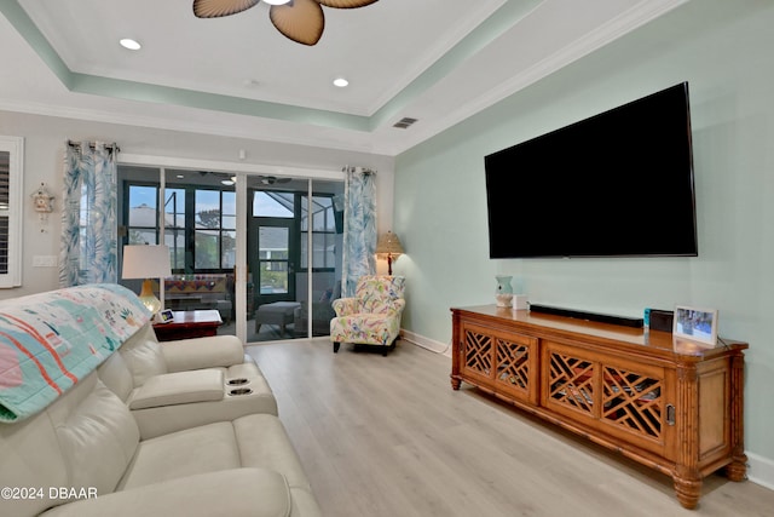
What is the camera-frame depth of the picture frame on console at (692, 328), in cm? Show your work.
Edge pixels: (672, 326), (717, 325)
Real size across the view: about 22.5 cm
Apparent size = sqrt((717 - 672)^2 + (326 - 325)^2) = 45 px
Focal length: about 400 px
Depth = focal length * real size / apparent size = 400 * 22.5 / 45 = 200.0 cm
